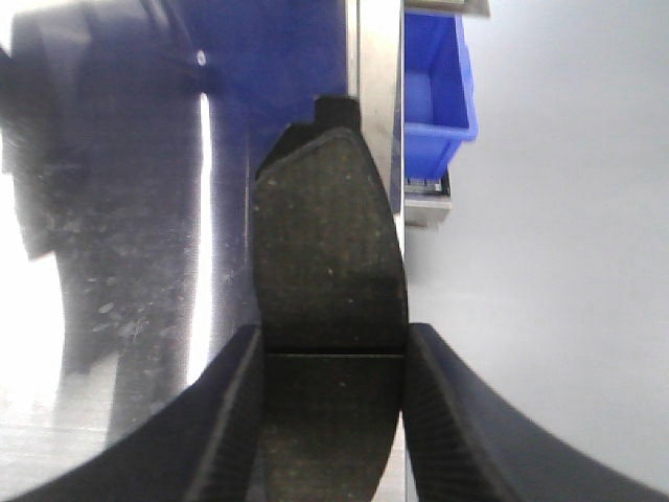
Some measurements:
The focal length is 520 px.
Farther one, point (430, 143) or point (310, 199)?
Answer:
I'd go with point (430, 143).
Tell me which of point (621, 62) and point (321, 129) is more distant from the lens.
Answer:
That's point (621, 62).
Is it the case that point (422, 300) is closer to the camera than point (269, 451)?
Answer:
no
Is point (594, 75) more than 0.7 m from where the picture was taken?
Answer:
yes
